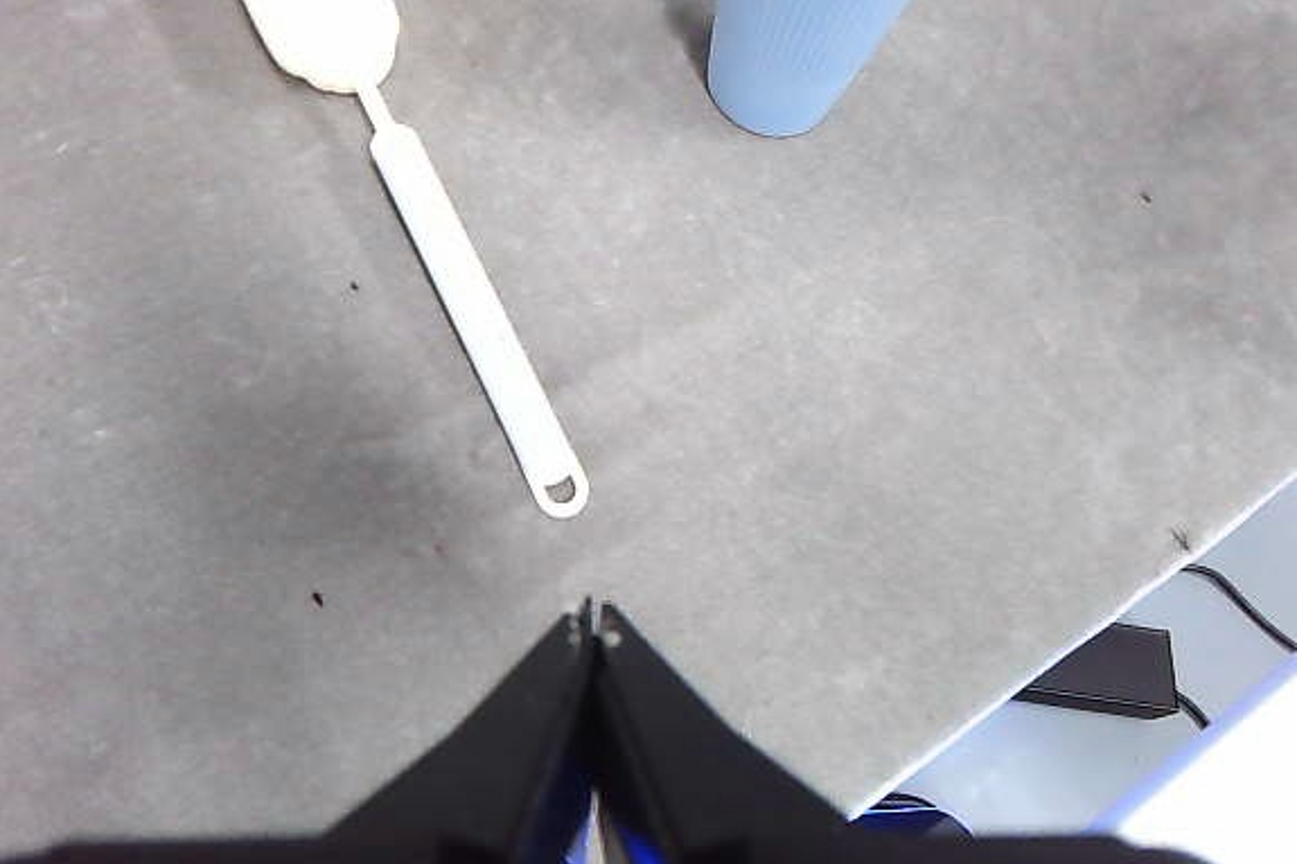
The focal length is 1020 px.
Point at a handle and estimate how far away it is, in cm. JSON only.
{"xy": [553, 470], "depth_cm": 36.3}
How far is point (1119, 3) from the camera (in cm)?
50.4
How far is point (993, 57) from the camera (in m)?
0.478
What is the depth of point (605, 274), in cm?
40.3
